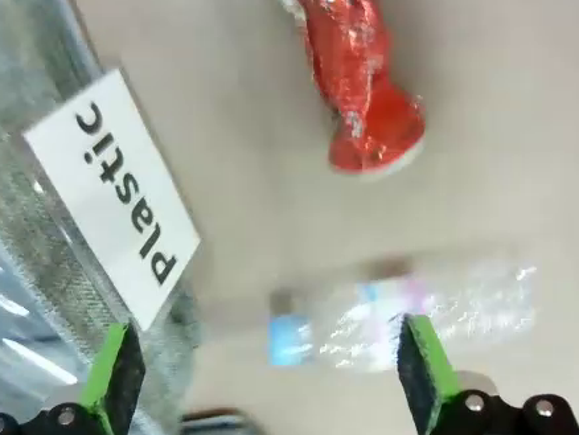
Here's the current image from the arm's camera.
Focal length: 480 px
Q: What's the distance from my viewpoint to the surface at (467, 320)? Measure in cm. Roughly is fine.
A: Approximately 27 cm.
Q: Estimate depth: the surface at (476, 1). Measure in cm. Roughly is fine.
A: Approximately 21 cm.
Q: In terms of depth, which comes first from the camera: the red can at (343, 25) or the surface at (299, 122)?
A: The red can at (343, 25).
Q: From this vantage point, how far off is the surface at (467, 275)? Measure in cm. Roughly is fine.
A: Approximately 30 cm.
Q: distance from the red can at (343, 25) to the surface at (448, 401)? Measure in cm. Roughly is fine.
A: Approximately 14 cm.
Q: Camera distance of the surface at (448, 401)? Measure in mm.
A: Approximately 97 mm.
